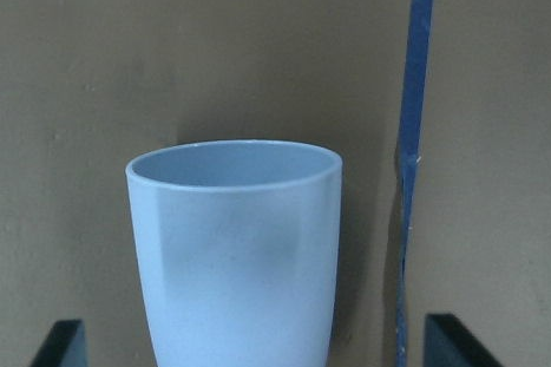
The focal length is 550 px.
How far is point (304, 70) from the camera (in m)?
0.243
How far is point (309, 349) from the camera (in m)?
0.192
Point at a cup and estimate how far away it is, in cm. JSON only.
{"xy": [235, 217], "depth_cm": 17.2}
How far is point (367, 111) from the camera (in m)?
0.246
